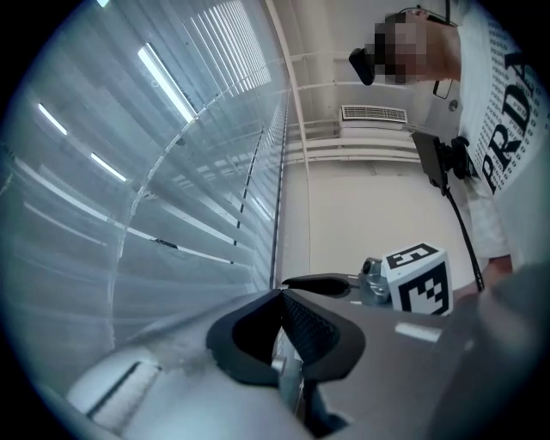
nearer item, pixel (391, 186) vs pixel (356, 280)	Pixel (356, 280).
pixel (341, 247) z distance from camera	1.33 m.
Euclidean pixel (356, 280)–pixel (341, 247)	1.34 m.
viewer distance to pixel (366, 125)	1.17 m.
